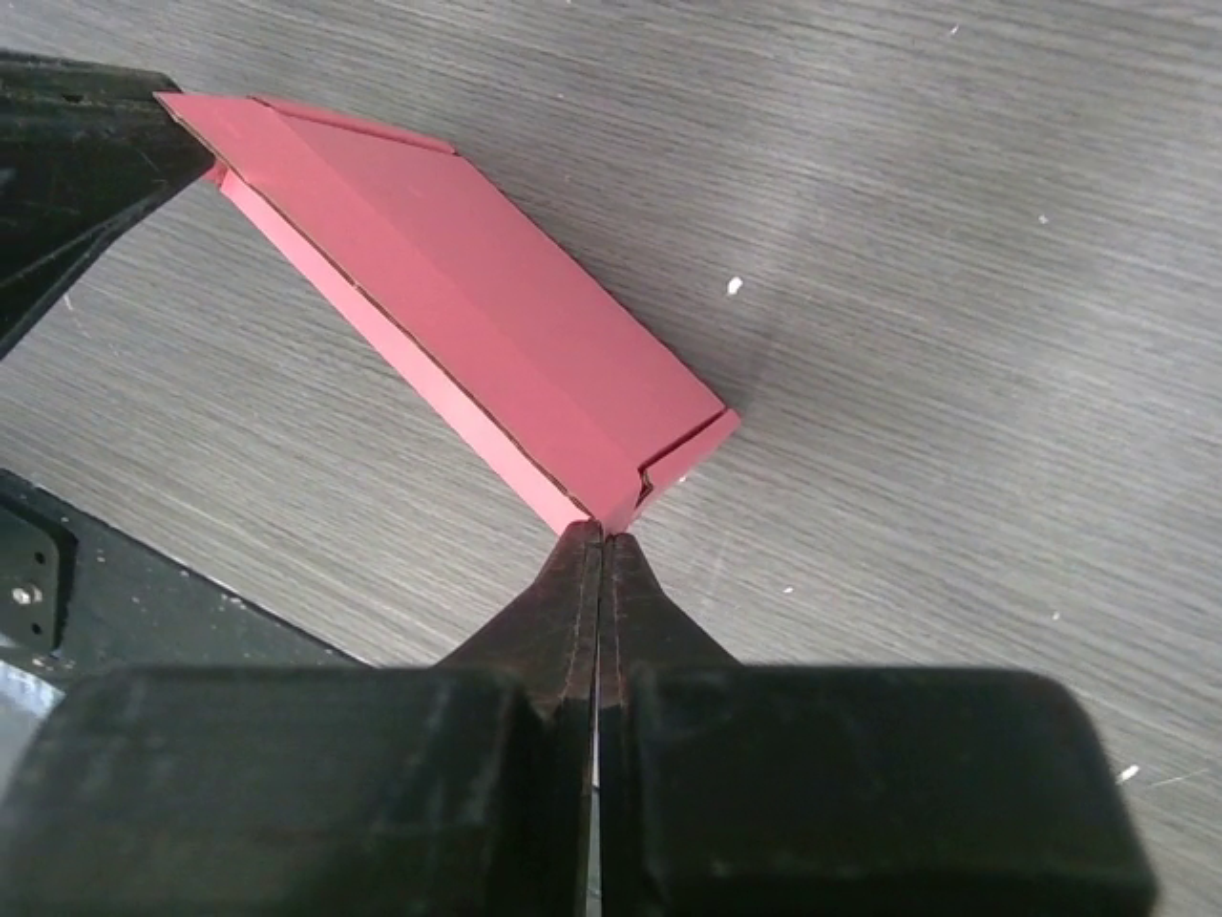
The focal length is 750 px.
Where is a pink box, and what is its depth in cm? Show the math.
Pixel: (569, 400)
Endpoints: (258, 98), (663, 490)
Size in pixels = √((663 − 258)² + (490 − 98)²) = 564 px
Physical size ≈ 12.8 cm
Depth = focal length × physical size / size in pixels = 750 × 12.8 / 564 = 17.0 cm
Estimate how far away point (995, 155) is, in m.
0.191
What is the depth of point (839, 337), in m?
0.215
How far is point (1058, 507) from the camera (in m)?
0.207
